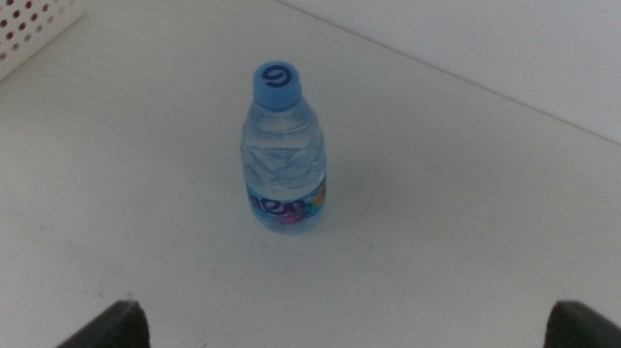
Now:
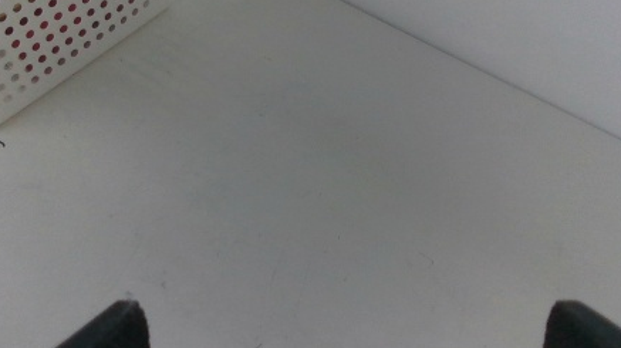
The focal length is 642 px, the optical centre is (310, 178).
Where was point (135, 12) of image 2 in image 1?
[51, 19]
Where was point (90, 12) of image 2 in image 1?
[2, 23]
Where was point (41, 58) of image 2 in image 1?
out of view
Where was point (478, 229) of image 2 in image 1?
[411, 210]
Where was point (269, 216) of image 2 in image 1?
[205, 216]
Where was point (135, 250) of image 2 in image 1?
[70, 262]
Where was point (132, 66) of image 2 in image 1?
[53, 75]
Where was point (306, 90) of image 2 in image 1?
[233, 86]
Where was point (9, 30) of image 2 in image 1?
out of view
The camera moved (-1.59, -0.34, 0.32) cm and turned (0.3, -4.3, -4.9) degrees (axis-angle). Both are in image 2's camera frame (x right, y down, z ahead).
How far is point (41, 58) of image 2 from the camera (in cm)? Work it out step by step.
Match in image 1: out of view, so can't triangulate
Depth ≈ 61.0 cm
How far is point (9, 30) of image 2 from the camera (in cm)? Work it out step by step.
Match in image 1: out of view, so can't triangulate
Depth ≈ 56.1 cm
